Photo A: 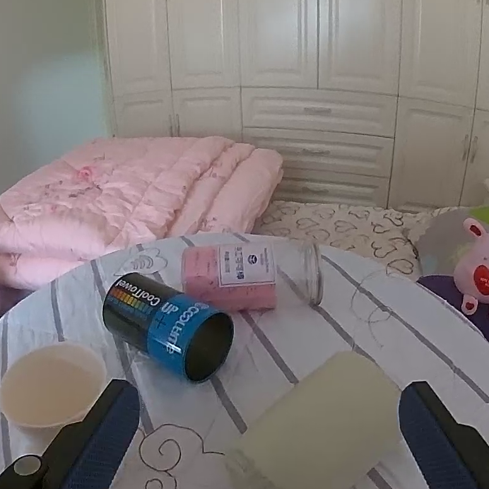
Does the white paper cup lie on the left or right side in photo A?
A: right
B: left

B

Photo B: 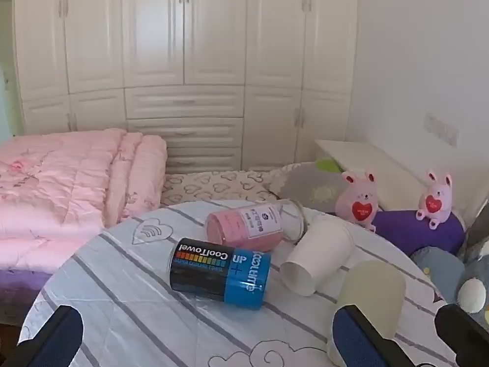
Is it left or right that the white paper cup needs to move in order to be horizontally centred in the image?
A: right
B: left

B

